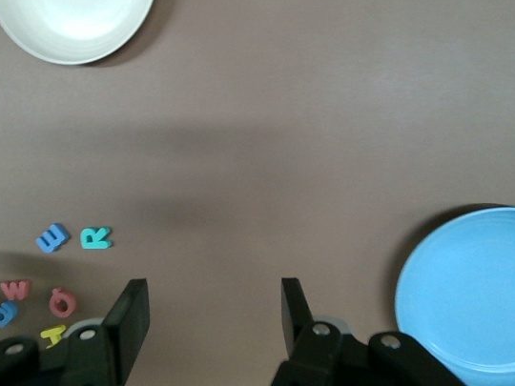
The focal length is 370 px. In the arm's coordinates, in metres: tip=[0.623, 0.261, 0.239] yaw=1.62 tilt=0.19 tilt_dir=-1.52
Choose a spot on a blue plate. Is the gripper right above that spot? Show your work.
Blue plate: at (475, 291)
Going straight down, the gripper lands at: (269, 187)
Error right in the picture ≈ 0.210 m
Error up in the picture ≈ -0.102 m
Picture right, in the arm's axes = (cos(yaw), sin(yaw)) = (cos(1.62), sin(1.62)) = (-0.049, 0.999)
Picture up, in the arm's axes = (-sin(yaw), cos(yaw)) = (-0.999, -0.049)
Move = error right × picture right + error up × picture up = 0.210 × (-0.049, 0.999) + (-0.102) × (-0.999, -0.049) = (0.092, 0.215) m
Target = tip + move = (0.623, 0.261) + (0.092, 0.215) = (0.715, 0.476) m
Length of the move = √(0.092² + 0.215²) = 0.234 m
Lined up (within 0.02 m)? 0.234 ≥ 0.02, so no
